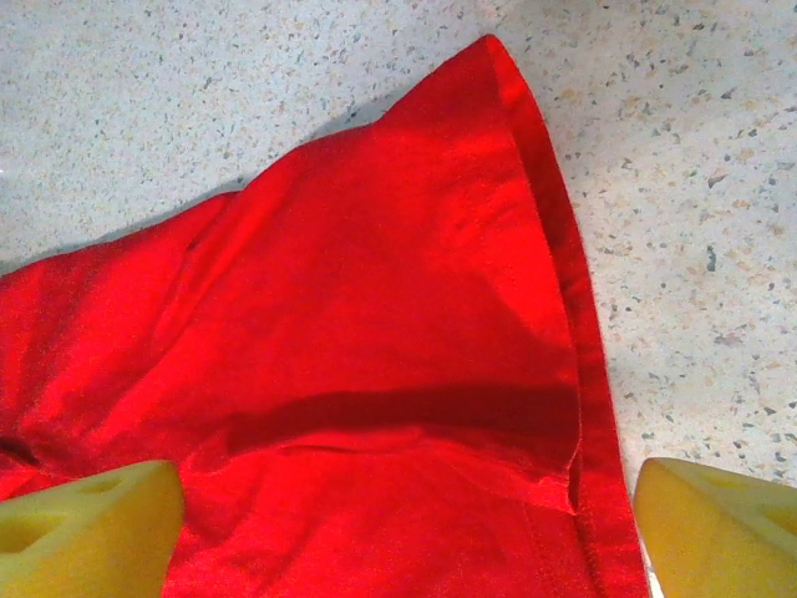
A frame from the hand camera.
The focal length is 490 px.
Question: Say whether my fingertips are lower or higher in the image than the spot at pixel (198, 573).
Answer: Higher.

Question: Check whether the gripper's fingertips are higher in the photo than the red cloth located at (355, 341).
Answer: No.

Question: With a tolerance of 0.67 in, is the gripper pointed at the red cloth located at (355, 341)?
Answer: No.

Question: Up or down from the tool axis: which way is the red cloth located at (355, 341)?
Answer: down

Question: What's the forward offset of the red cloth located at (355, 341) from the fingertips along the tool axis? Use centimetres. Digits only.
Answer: 11

